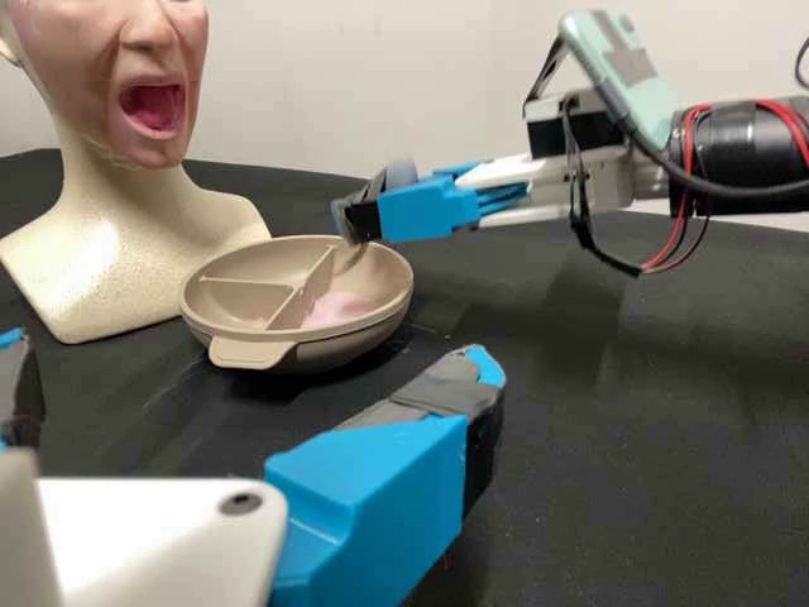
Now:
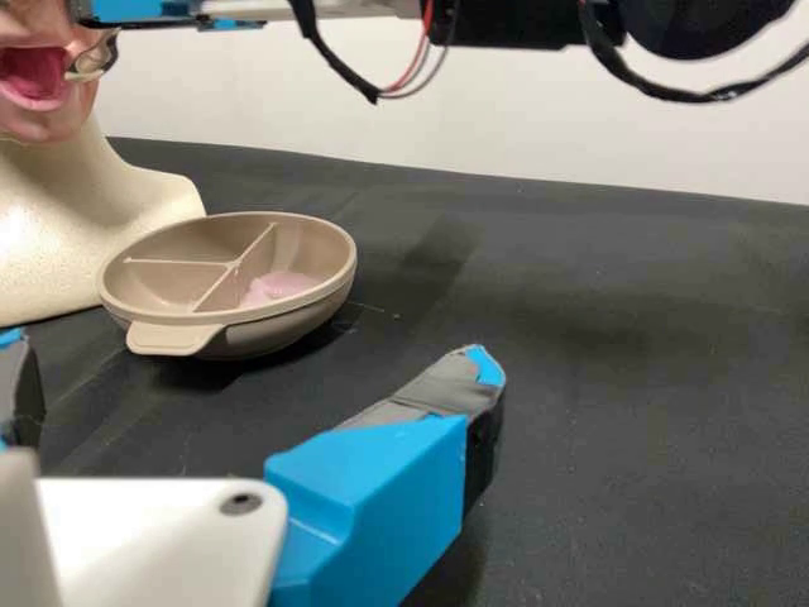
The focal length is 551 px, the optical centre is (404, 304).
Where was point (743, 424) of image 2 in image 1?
[791, 455]
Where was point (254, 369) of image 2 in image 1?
[318, 384]
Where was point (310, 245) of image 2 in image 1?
[370, 270]
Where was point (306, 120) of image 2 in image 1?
[359, 146]
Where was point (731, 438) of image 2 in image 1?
[779, 468]
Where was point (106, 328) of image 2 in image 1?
[183, 339]
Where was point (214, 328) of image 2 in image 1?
[286, 345]
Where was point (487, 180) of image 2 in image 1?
hidden
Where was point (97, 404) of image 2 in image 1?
[179, 411]
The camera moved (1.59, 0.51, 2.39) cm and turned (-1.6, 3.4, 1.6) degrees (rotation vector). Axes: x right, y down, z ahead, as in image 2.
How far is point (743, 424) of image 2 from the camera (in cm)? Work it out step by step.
In image 1: (791, 455)
Lens distortion: small
Corrected for the turn = (791, 455) rotated by (1.6, -3.4, -1.6) degrees = (745, 423)
Parallax in x = 745 - 743 = 2 px, too small to triangulate
Estimated depth ≈ 30.1 cm
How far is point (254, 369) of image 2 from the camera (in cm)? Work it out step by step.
In image 1: (318, 384)
Lens distortion: small
Corrected for the turn = (318, 384) rotated by (1.6, -3.4, -1.6) degrees = (287, 372)
Parallax in x = 287 - 254 = 33 px
Pixels from centre = 287 - 404 = -117 px
Depth = (focal length × move right - pixels from centre × move ahead) / parallax = (551 × 1.59 - (-117) × 2.39) / 33 = (876.09 - (-279.63)) / 33 = 1155.72 / 33 = 35.0 cm
